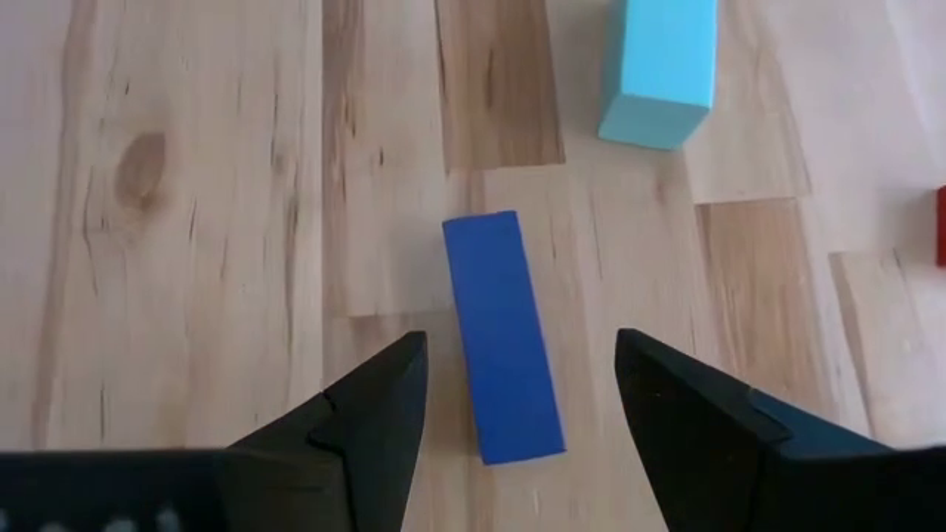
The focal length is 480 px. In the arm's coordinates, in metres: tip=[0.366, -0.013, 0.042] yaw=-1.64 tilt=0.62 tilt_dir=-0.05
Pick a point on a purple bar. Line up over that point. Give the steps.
Purple bar: at (503, 339)
Spot straight below the gripper: (518, 361)
Gap right in the image ≈ -0.004 m
Gap up in the image ≈ 0.007 m
Image right, in the arm's axes = (cos(yaw), sin(yaw)) = (cos(-1.64), sin(-1.64)) = (-0.069, -0.998)
Image up, in the arm's axes = (-sin(yaw), cos(yaw)) = (0.998, -0.069)
Move = gap right × image right + gap up × image up = -0.004 × (-0.069, -0.998) + 0.007 × (0.998, -0.069) = (0.007, 0.004) m
Goal = tip + move = (0.366, -0.013) + (0.007, 0.004) = (0.373, -0.009) m
Distance to move = √(0.007² + 0.004²) = 0.008 m
Lined up before moving (within 0.02 m)? 0.008 < 0.02, so yes
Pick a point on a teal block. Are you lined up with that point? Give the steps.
Teal block: at (661, 67)
Spot straight below the gripper: (518, 361)
Gap right in the image ≈ 0.045 m
Gap up in the image ≈ 0.089 m
Image right, in the arm's axes = (cos(yaw), sin(yaw)) = (cos(-1.64), sin(-1.64)) = (-0.069, -0.998)
Image up, in the arm's axes = (-sin(yaw), cos(yaw)) = (0.998, -0.069)
Move = gap right × image right + gap up × image up = 0.045 × (-0.069, -0.998) + 0.089 × (0.998, -0.069) = (0.086, -0.051) m
Goal = tip + move = (0.366, -0.013) + (0.086, -0.051) = (0.452, -0.064) m
Distance to move = √(0.086² + (-0.051)²) = 0.100 m
Lined up (within 0.02 m)? 0.100 ≥ 0.02, so no
